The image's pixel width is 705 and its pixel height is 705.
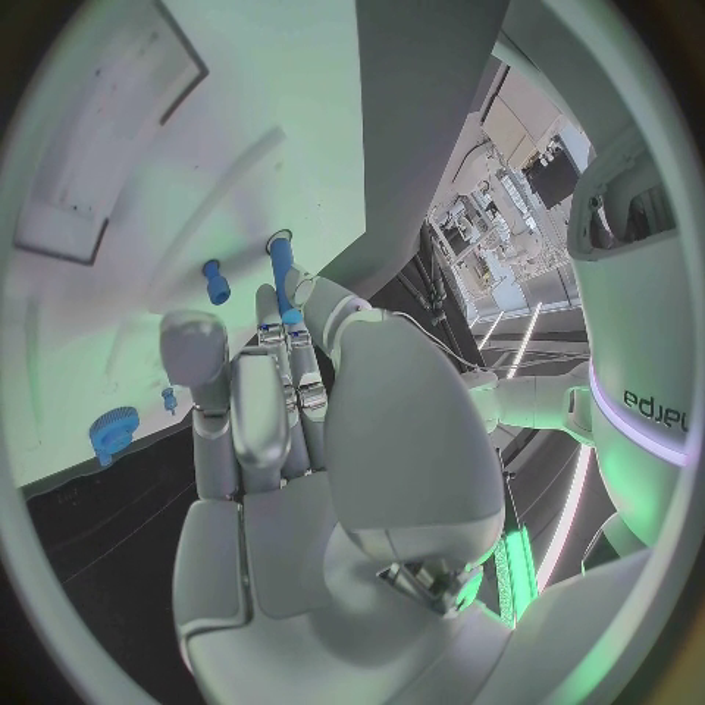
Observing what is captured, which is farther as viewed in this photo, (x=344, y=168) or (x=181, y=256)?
(x=344, y=168)

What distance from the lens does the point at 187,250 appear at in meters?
0.083

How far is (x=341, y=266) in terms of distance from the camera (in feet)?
0.896

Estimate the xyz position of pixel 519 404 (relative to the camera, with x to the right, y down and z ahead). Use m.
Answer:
(0.371, 0.091, 0.322)

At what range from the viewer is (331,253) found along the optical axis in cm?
21.8

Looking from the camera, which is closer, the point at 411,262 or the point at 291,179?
the point at 291,179

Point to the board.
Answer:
(176,204)

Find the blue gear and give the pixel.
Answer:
[112,432]

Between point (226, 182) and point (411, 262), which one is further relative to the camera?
point (411, 262)

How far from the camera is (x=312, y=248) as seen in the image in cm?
18.1

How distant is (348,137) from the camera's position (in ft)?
0.324

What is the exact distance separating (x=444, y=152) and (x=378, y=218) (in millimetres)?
109

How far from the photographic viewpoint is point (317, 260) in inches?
8.19

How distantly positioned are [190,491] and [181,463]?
95mm

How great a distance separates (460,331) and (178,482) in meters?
1.785

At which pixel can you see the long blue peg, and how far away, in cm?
[279,279], 12.5 cm

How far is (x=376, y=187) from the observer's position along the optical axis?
16.6 cm

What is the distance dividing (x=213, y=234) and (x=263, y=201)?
0.032 meters

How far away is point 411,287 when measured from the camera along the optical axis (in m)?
0.660

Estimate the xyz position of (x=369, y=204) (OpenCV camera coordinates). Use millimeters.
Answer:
(25, -123, 185)
